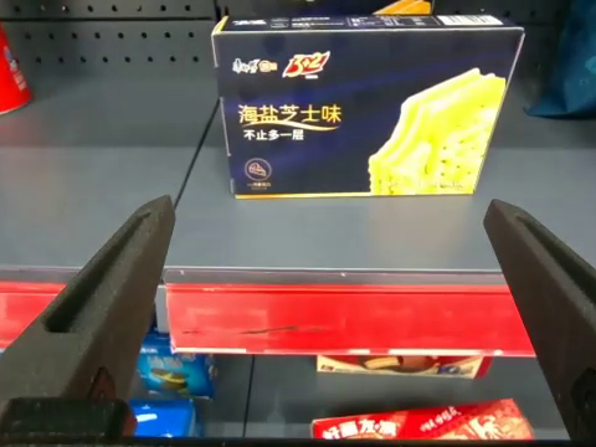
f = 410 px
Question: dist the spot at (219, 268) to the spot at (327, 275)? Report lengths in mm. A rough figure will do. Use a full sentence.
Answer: In the real scene, the spot at (219, 268) and the spot at (327, 275) are separated by 57 millimetres, point to point.

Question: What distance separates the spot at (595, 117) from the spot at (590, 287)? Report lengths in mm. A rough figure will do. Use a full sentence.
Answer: The direct distance between the spot at (595, 117) and the spot at (590, 287) works out to 323 millimetres.

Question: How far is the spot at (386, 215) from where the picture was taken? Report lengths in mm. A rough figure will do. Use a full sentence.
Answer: The camera's distance to the spot at (386, 215) comes out to 245 millimetres.

